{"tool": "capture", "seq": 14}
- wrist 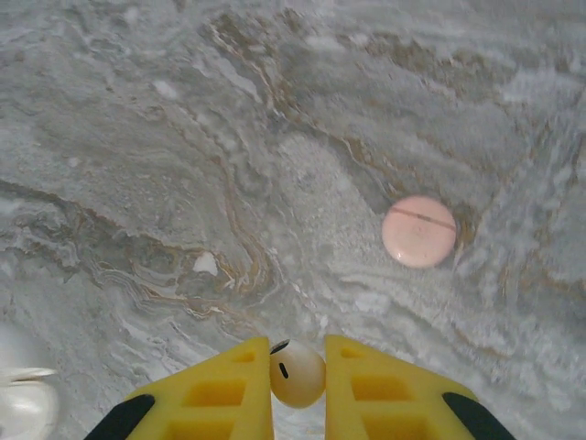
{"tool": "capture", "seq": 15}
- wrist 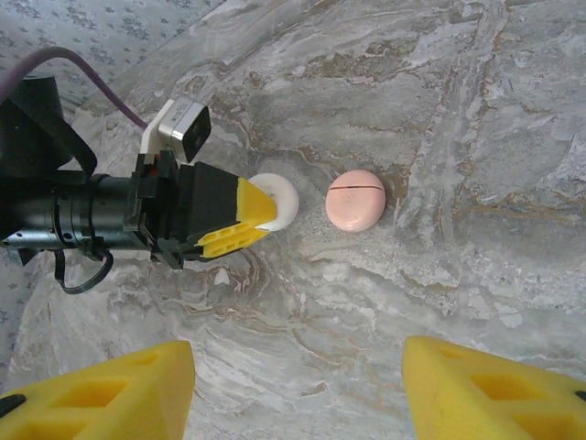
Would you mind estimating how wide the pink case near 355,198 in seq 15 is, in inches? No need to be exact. 2 inches
